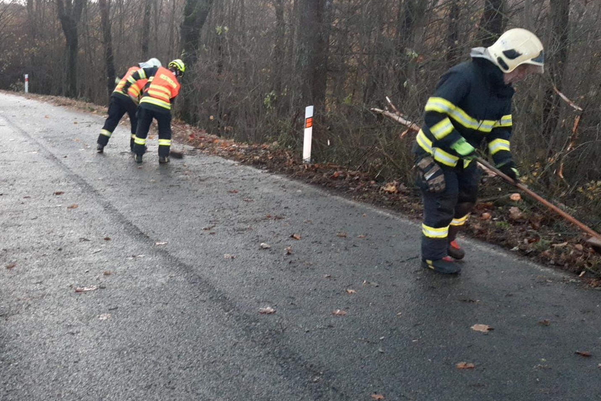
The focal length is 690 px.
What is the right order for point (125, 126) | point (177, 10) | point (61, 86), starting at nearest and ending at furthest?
point (125, 126), point (177, 10), point (61, 86)

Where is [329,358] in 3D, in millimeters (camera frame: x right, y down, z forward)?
(168, 908, 3980)

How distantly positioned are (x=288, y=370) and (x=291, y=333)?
547mm

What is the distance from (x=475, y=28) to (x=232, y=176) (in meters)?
4.88

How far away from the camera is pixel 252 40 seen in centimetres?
1668

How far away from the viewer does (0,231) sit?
22.1ft

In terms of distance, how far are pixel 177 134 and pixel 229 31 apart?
4.00 meters

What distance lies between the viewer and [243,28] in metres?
18.4

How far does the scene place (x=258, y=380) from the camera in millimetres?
3698

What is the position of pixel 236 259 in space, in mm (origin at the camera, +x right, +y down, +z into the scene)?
(-548, 511, 5950)

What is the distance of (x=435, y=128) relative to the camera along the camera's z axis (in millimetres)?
5262

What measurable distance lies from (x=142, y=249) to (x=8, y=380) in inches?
102

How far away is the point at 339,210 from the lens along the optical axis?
7.96 metres

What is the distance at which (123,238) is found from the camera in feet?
21.4

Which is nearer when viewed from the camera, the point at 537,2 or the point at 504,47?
the point at 504,47

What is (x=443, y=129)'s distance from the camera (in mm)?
5232

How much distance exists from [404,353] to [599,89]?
5472 millimetres

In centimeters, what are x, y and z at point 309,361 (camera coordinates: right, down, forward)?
(5, 92, 393)

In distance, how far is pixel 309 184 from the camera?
963 centimetres

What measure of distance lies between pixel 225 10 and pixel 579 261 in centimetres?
1899

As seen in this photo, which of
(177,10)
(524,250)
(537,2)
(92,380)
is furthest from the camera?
(177,10)

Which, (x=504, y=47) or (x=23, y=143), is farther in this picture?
(x=23, y=143)

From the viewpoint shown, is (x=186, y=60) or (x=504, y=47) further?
(x=186, y=60)
